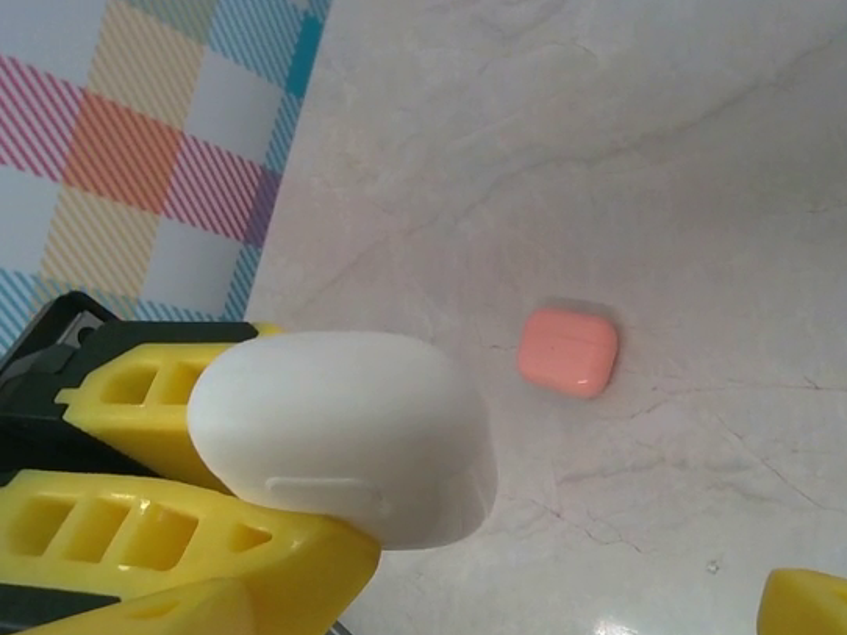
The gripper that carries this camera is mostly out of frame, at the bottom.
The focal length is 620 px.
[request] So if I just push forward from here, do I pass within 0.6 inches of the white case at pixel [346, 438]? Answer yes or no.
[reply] No.
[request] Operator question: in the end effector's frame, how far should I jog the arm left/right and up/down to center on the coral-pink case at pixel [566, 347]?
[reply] Right 1.4 inches, then down 2.4 inches.
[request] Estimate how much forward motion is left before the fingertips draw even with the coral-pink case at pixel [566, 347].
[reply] 9.2 inches.
